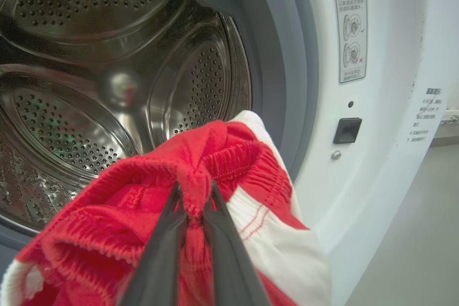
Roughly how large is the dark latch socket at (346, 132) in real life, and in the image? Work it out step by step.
Actual size ≈ 2.3 cm
Edge pixels: (343, 143), (351, 117)
Size in pixels = sqrt((351 - 343)^2 + (143 - 117)^2) = 27 px
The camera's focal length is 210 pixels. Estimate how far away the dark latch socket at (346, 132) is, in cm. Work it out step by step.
Depth = focal length * actual size / size in pixels = 210 * 2.3 / 27 = 17.9 cm
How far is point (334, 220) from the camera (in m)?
0.21
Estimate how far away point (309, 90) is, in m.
0.15
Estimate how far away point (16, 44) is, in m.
0.37
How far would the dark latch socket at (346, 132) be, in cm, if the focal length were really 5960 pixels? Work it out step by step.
Depth = focal length * actual size / size in pixels = 5960 * 2.3 / 27 = 507.7 cm
